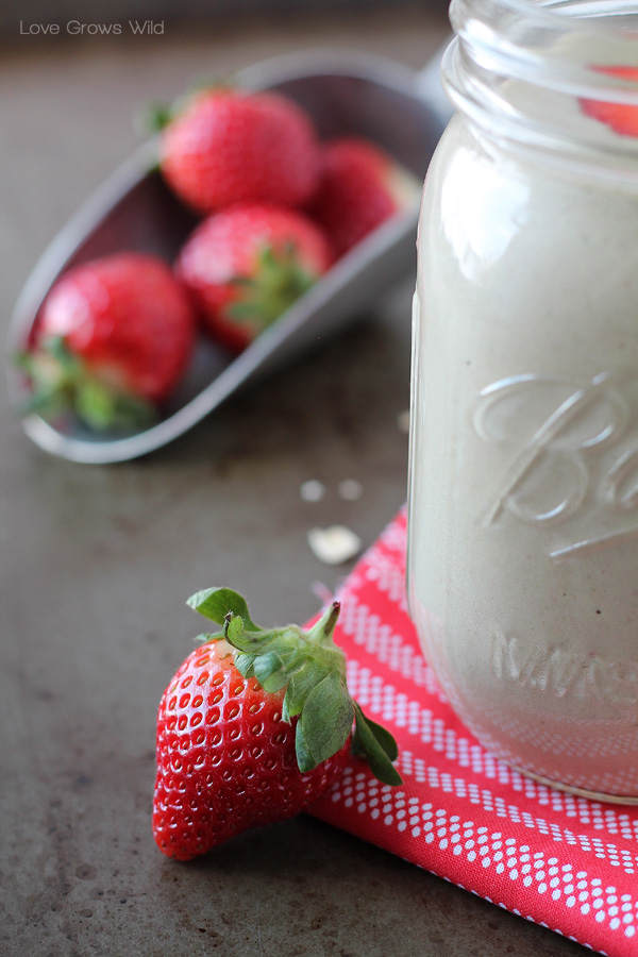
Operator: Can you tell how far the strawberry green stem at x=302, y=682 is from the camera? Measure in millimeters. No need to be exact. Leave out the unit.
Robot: 241
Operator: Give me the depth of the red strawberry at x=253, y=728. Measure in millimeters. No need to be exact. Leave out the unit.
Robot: 242
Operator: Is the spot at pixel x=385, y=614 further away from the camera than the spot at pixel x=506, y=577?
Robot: Yep
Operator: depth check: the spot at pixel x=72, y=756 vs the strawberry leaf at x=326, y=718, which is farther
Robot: spot at pixel x=72, y=756
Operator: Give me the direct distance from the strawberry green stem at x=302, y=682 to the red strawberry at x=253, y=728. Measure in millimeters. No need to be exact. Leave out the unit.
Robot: 11
